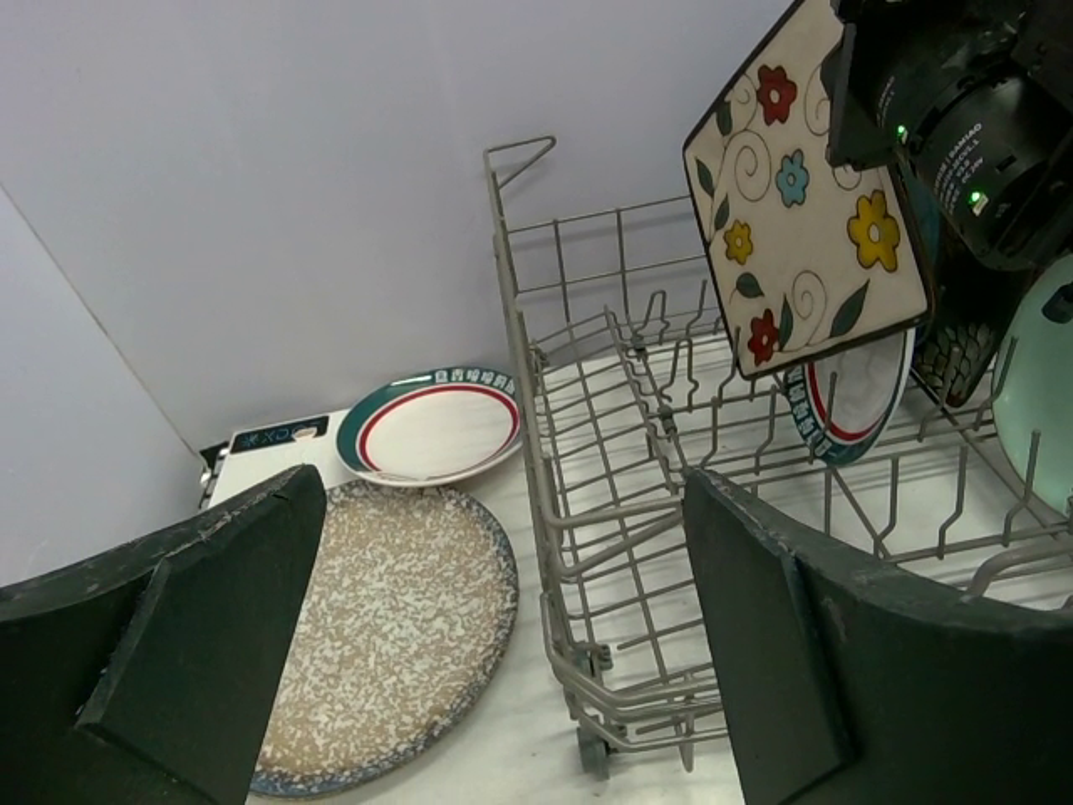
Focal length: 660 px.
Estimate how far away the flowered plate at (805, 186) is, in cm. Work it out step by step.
True size: about 21.4 cm
Edge pixels: (752, 57), (843, 350)
Apparent size = sqrt((843 - 752)^2 + (350 - 57)^2) = 307 px
Depth = focal length * true size / apparent size = 660 * 21.4 / 307 = 46.0 cm
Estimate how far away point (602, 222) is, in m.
0.635
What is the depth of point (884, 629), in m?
0.065
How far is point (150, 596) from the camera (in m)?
0.083
